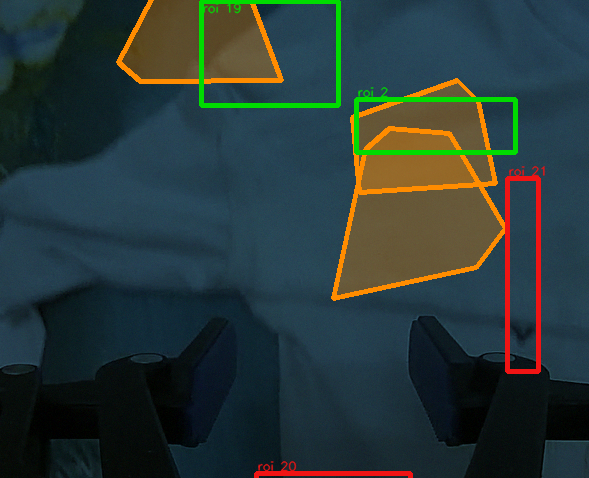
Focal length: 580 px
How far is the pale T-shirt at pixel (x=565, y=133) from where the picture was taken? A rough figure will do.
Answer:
0.20 metres
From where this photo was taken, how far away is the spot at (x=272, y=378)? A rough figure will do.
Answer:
0.25 metres
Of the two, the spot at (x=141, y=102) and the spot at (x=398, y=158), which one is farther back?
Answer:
the spot at (x=141, y=102)
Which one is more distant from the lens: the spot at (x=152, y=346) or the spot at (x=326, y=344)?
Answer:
the spot at (x=152, y=346)
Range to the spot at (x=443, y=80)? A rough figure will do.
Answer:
0.21 metres
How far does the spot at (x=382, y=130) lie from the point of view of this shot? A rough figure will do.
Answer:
0.22 metres
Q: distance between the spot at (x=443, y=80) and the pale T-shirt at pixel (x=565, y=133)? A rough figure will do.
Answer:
0.05 metres
